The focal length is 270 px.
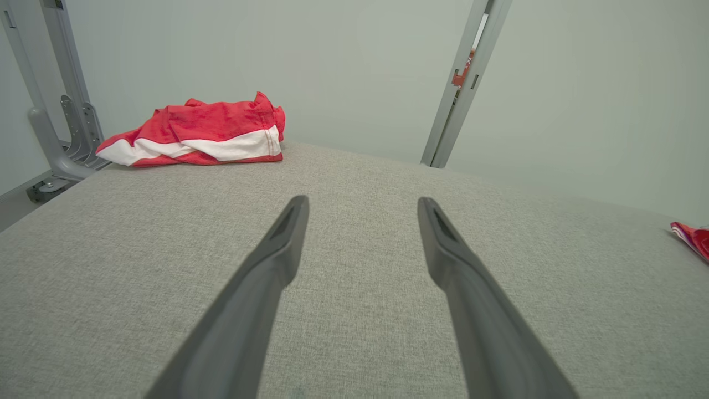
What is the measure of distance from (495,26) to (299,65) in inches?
18.23

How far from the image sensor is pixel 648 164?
29.27 inches

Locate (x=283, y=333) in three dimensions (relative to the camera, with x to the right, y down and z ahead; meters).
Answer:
(-0.049, 0.099, 0.184)

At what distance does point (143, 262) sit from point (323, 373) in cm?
16.5

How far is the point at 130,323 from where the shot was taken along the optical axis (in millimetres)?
173

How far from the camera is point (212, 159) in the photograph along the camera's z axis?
347 millimetres

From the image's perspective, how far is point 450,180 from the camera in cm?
42.3

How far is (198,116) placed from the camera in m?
0.358

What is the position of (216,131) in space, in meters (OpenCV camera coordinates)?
(-0.184, -0.078, 0.359)

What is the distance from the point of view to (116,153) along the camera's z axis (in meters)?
0.317

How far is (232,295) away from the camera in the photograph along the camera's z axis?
0.208 ft

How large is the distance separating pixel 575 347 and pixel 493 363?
0.234 m

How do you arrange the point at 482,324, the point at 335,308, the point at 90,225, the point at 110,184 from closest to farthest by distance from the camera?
1. the point at 482,324
2. the point at 335,308
3. the point at 90,225
4. the point at 110,184

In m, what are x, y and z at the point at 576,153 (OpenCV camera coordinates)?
(0.623, -0.100, 0.742)

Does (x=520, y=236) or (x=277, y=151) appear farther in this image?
(x=277, y=151)

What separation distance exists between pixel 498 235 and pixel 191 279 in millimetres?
313

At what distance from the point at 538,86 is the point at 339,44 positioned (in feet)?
1.637

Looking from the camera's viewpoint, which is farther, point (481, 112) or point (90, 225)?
point (481, 112)

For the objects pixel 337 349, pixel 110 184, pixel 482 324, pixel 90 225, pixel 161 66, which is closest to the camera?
pixel 482 324

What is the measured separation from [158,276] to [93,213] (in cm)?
11.8

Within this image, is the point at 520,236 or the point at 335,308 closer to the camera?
the point at 335,308

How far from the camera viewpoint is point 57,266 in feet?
0.642

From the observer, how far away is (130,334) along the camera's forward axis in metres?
0.167
